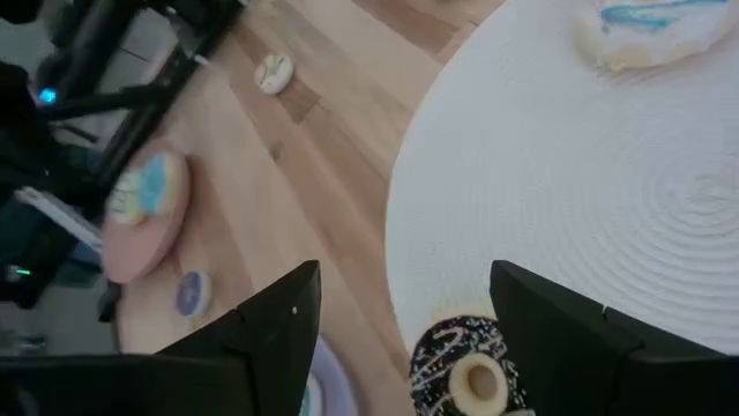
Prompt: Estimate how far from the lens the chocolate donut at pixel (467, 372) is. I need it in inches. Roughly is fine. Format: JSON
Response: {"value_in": 8}

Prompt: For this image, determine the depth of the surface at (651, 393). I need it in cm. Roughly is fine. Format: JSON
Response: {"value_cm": 5}

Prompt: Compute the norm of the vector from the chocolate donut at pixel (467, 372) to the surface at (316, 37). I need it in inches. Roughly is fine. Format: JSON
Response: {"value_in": 14}

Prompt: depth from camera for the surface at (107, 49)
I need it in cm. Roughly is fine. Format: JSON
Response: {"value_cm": 75}

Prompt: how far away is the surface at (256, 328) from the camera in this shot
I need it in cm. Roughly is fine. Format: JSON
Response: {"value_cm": 7}

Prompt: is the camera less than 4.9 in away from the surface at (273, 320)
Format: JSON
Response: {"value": true}

